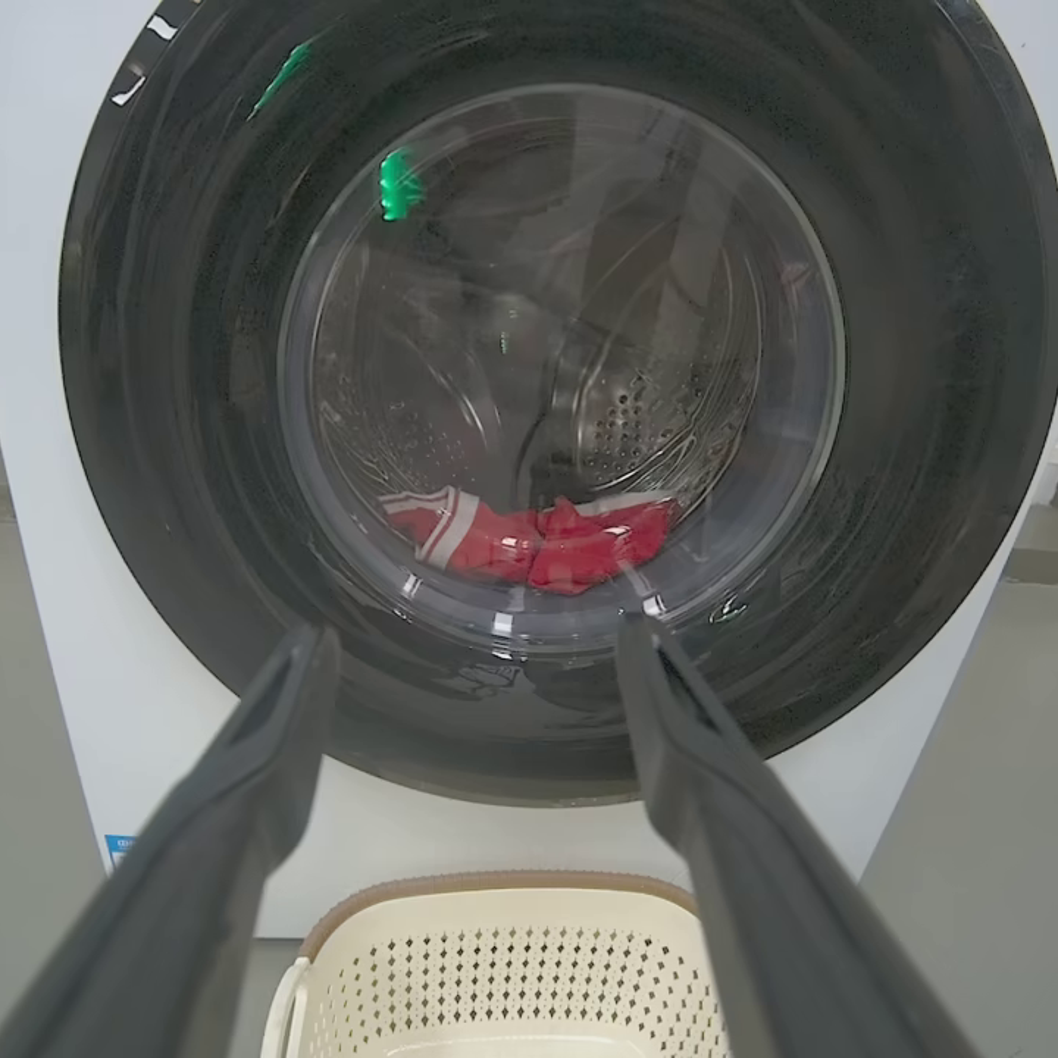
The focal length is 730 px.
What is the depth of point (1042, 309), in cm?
31.3
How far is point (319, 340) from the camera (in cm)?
38.2
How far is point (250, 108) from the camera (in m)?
0.29
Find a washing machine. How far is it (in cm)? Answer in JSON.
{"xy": [535, 318], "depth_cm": 41.1}
